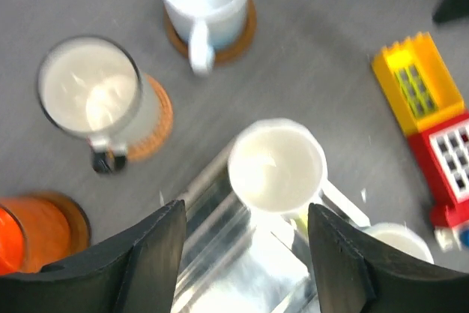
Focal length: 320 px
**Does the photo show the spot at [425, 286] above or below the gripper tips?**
below

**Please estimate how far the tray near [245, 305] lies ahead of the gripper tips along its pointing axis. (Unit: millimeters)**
~37mm

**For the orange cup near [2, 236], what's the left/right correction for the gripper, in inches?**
10in to the left

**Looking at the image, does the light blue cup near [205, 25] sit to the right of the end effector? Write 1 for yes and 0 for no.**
0

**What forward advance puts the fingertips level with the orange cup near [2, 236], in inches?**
~3in

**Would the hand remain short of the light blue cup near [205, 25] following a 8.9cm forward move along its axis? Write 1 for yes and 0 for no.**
1

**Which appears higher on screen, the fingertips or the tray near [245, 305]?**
the fingertips

